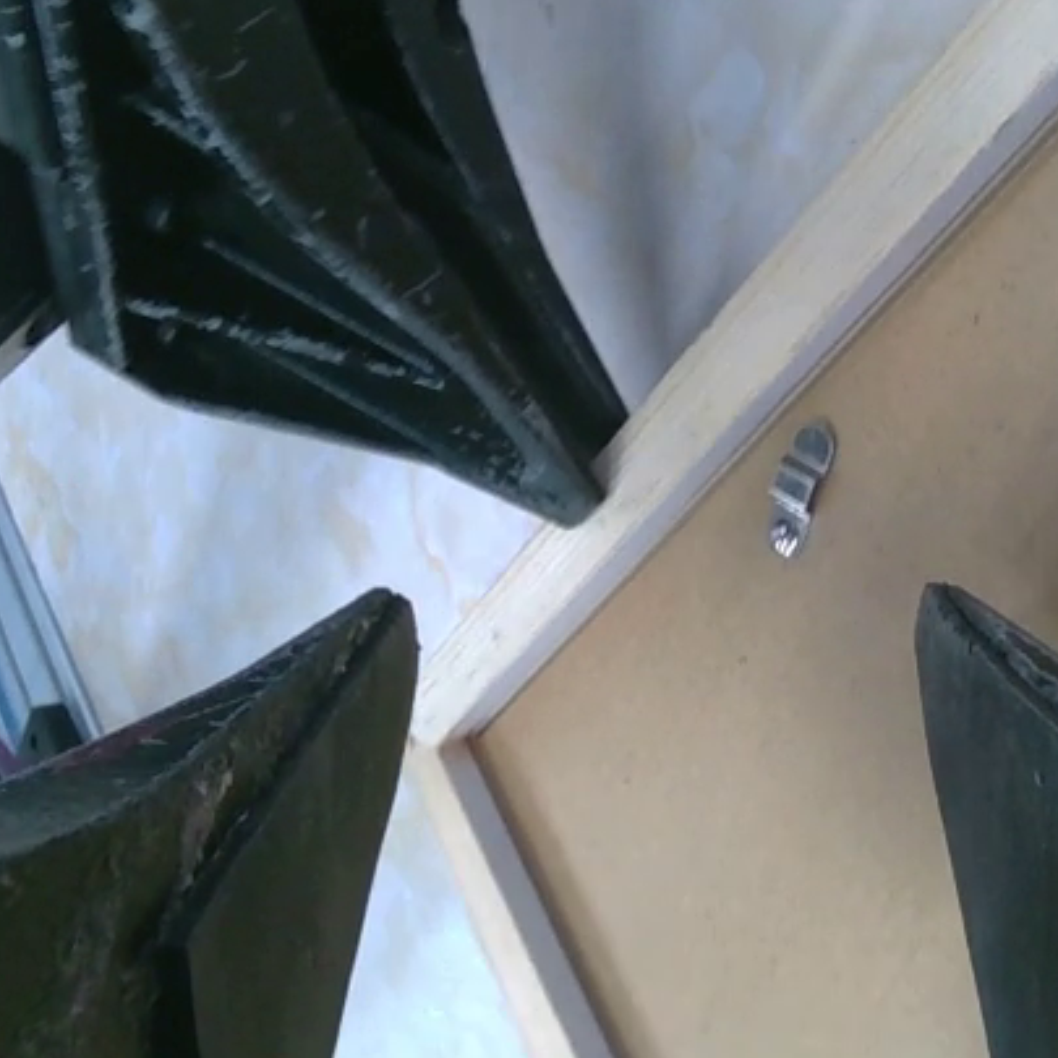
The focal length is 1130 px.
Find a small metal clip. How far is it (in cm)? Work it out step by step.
Location: (805, 461)
Opposite edges: (776, 549), (820, 420)
Size in pixels = √((820 − 776)² + (549 − 420)²) = 136 px
Physical size ≈ 2.2 cm
Depth = focal length × physical size / size in pixels = 1130 × 2.2 / 136 = 18.3 cm
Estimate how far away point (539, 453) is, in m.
0.183
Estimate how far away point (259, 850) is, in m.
0.095
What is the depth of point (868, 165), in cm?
15.8
